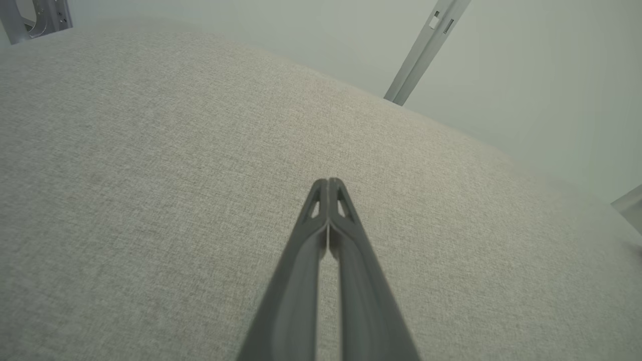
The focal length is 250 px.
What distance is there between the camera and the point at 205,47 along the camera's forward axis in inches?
12.87

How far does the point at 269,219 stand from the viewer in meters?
0.173

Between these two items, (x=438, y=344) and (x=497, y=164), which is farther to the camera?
(x=497, y=164)

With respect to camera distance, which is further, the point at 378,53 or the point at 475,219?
the point at 378,53

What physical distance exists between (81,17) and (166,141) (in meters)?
0.911

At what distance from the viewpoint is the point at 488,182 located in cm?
31.6

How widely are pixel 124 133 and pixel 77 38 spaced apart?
0.192 meters

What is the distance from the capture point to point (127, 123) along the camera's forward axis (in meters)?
0.190

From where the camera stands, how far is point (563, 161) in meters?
0.813

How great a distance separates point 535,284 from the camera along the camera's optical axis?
0.715 ft

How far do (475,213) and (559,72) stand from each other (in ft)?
2.257

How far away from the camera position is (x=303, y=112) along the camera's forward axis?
28.1 centimetres

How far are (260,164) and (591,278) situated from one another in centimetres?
37.9

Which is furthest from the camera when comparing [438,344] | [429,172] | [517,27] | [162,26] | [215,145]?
[517,27]

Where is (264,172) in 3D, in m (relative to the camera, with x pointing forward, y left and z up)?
(0.199, 0.048, -0.003)

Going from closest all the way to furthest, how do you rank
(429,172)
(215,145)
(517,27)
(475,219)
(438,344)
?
(438,344) < (215,145) < (475,219) < (429,172) < (517,27)

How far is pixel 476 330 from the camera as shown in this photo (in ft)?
0.559

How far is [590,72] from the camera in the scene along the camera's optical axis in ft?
2.042

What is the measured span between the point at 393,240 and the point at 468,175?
0.178m

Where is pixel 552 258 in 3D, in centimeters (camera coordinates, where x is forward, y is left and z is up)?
(25.2, -24.9, -9.8)

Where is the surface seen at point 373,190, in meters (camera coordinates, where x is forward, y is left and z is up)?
(0.229, -0.048, -0.020)

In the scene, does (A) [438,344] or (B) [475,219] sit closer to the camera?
(A) [438,344]

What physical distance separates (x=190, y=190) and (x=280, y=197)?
63 millimetres
